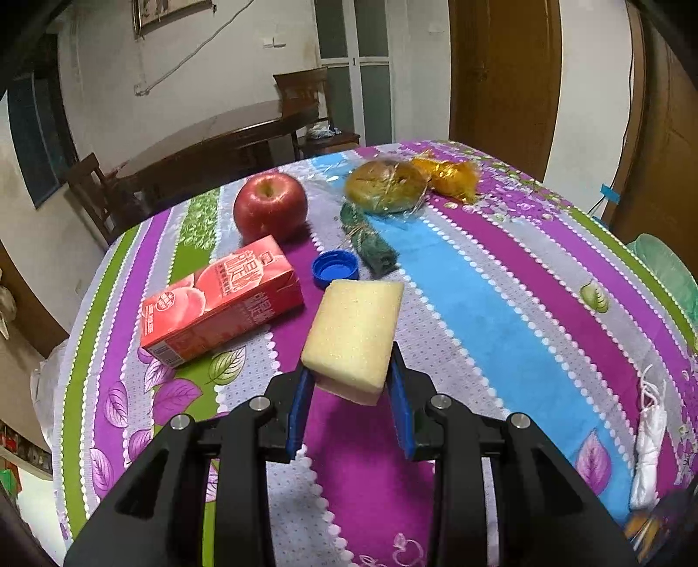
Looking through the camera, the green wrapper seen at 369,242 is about 9 inches away.
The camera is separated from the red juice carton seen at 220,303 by 7 inches.
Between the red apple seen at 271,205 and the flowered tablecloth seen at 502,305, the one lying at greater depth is the red apple.
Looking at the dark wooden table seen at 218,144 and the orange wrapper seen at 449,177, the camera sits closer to the orange wrapper.
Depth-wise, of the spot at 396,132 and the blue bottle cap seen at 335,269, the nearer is the blue bottle cap seen at 335,269.
